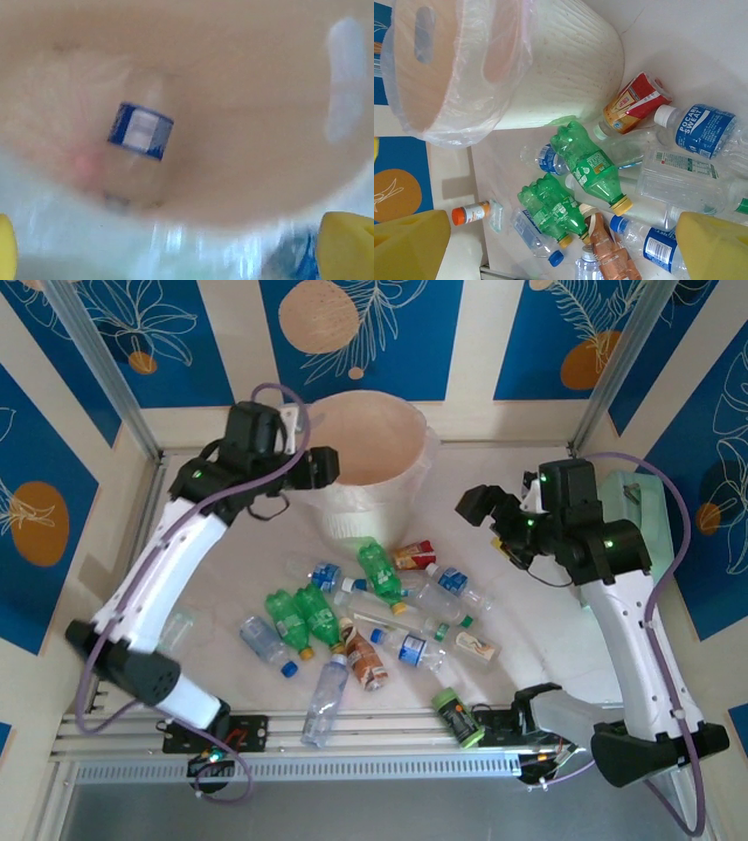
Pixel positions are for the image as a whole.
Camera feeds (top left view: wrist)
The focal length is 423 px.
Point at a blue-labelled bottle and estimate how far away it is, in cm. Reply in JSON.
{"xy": [140, 131], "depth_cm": 42.5}
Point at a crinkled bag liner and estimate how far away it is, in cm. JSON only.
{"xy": [170, 236], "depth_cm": 14.1}
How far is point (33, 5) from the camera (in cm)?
37.5
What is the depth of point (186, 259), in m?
0.153
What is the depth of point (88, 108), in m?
0.454
